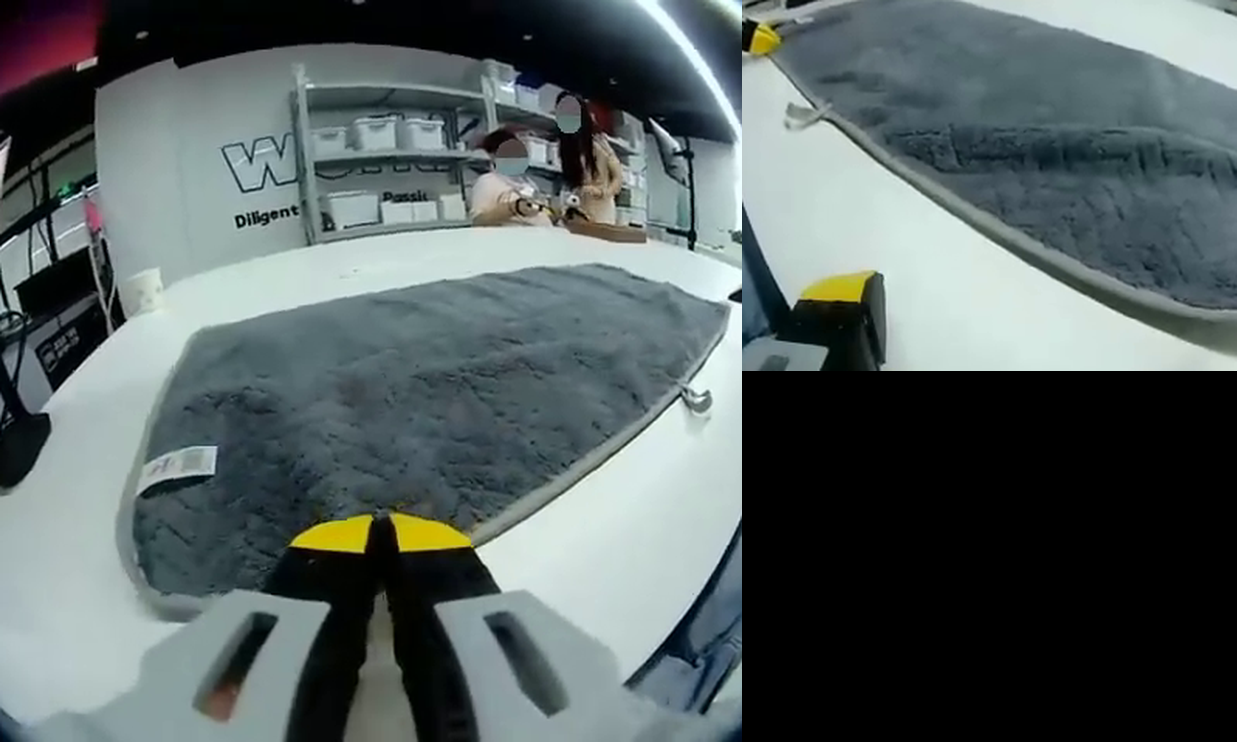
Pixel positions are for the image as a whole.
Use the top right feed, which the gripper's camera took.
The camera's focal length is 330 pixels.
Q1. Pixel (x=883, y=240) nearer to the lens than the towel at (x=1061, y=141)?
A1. Yep

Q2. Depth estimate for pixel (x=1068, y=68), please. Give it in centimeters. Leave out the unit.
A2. 31.5

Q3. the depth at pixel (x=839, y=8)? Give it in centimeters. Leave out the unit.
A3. 50.9

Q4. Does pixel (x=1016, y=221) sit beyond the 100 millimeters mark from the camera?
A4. Yep

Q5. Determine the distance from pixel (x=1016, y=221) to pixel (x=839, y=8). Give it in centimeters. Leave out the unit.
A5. 55.6

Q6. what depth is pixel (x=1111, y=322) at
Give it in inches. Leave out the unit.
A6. 5.3

